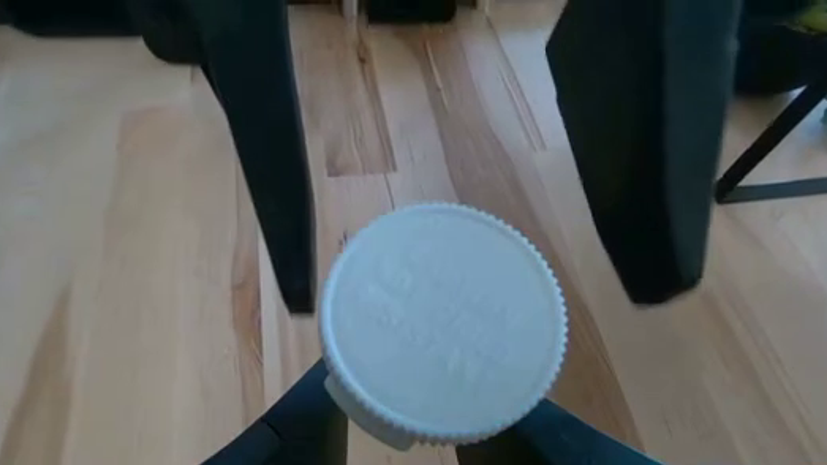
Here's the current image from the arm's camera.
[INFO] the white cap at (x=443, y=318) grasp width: 1.1 inches
